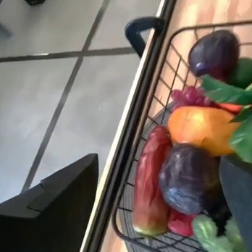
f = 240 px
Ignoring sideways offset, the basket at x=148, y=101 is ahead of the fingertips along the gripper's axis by 0.325 m.
